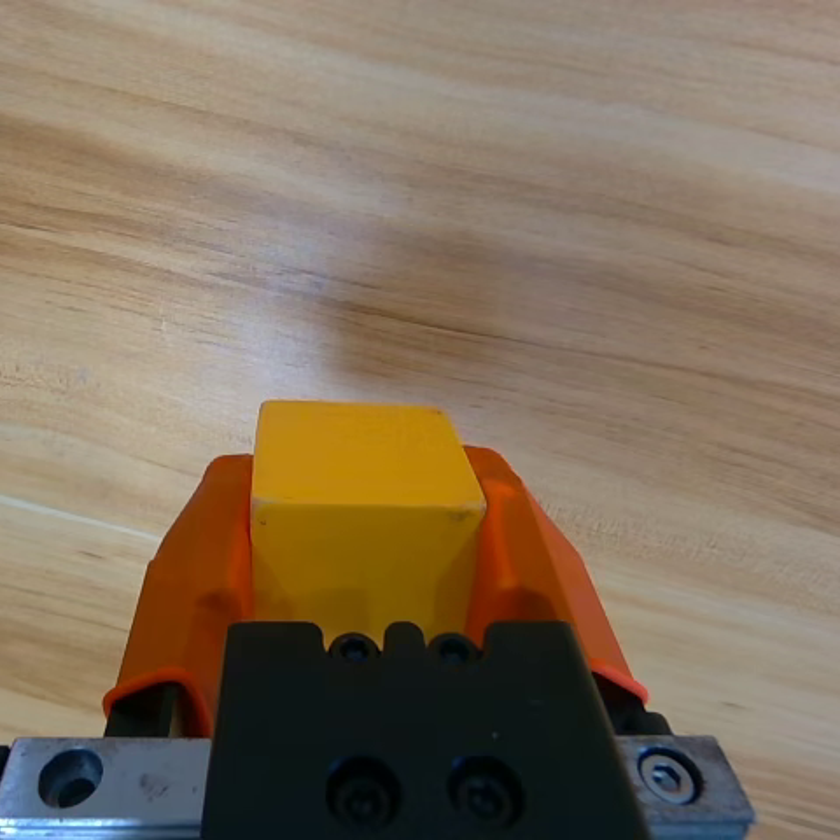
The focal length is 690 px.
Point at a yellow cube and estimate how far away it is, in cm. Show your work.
Location: (366, 490)
Opposite edges: (252, 519), (476, 529)
Span in pixels = √((476 - 252)² + (529 - 519)²) = 224 px
Real span ≈ 3.8 cm
Distance from the camera = focal length · real span / span in pixels = 690 · 3.8 / 224 = 11.7 cm
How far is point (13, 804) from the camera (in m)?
0.07
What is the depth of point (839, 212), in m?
0.18
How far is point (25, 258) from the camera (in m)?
0.21
